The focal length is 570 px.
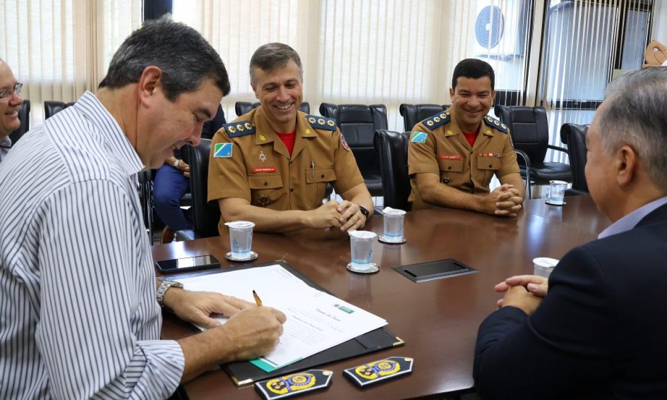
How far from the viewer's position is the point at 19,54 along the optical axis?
171 inches

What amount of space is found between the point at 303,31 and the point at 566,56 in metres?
3.36

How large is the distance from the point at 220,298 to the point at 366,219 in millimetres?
977

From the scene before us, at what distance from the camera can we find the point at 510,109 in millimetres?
5531

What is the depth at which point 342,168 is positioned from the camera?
8.45ft

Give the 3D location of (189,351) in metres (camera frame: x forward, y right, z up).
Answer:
(1.03, -0.26, -0.27)

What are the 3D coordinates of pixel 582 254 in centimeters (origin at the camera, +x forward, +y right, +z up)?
(91, 40, -9)

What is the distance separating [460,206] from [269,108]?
3.10 feet

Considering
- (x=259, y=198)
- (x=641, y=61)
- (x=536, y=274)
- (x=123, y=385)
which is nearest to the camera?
(x=123, y=385)

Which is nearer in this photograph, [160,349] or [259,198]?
[160,349]

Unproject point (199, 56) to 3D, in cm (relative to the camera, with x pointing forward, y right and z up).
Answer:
(116, -27, 29)

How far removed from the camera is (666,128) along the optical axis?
0.94m

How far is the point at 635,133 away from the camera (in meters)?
0.97

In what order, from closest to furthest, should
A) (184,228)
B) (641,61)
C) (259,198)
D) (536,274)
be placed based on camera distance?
(536,274) < (259,198) < (184,228) < (641,61)

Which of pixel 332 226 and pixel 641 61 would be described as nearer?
pixel 332 226

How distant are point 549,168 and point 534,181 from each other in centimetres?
28

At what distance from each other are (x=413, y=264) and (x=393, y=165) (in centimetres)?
125

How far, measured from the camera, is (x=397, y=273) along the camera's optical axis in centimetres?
161

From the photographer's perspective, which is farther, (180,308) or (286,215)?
(286,215)

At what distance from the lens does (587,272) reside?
0.89 metres

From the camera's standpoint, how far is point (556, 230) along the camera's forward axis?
2160 mm

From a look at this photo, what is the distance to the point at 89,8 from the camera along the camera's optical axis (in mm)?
4516

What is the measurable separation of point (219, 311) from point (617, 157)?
86 centimetres
